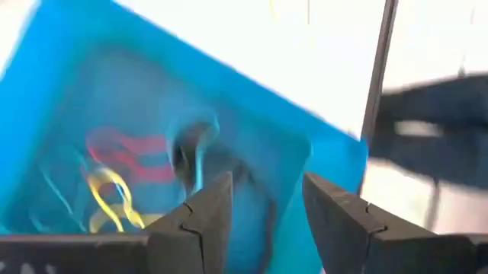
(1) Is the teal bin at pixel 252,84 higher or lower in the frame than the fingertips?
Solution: Higher.
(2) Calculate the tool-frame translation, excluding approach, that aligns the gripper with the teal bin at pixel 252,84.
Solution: 0.6 centimeters left and 3.0 centimeters up.
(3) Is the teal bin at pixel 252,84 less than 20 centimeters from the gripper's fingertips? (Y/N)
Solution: Y.
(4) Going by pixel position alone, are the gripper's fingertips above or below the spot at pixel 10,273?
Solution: Above.
